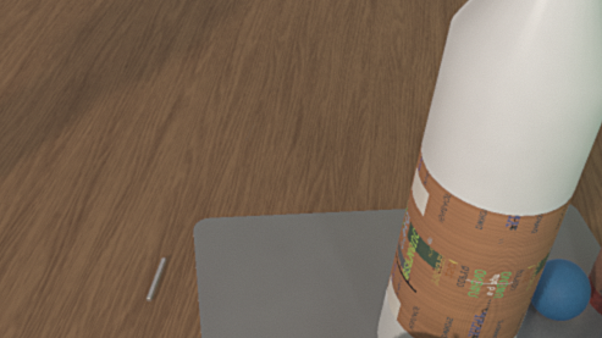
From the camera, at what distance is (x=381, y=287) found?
567mm

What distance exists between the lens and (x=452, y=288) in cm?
44.5

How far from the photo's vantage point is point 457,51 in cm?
37.8

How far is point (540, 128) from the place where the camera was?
368 millimetres

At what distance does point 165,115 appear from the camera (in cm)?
69.8

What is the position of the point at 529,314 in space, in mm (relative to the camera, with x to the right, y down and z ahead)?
(162, 103, 560)

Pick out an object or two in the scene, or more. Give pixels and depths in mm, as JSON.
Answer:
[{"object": "ball", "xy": [562, 291], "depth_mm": 530}]

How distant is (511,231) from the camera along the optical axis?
1.347 ft

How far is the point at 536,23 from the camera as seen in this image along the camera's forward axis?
35.0 centimetres

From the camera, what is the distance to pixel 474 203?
1.330 ft
